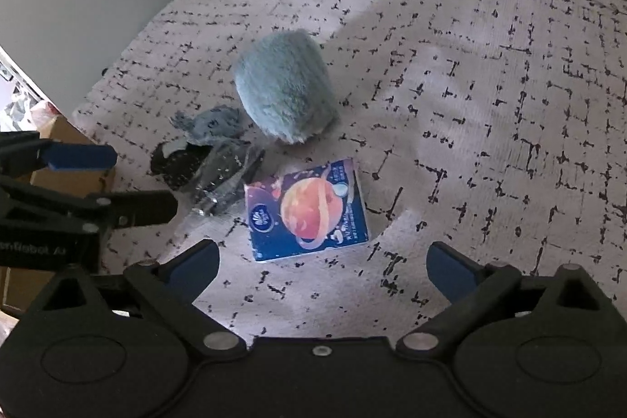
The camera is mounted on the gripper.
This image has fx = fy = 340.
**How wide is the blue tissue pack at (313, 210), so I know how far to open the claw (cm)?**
My estimate is 5 cm.

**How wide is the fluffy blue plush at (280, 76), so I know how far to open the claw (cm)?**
My estimate is 7 cm.

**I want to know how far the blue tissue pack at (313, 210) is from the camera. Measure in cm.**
Somewhere near 20 cm.

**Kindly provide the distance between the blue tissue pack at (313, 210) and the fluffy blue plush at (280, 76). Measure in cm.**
~9 cm

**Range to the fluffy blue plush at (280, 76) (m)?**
0.23 m, roughly.

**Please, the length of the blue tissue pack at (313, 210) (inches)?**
3 in, roughly.

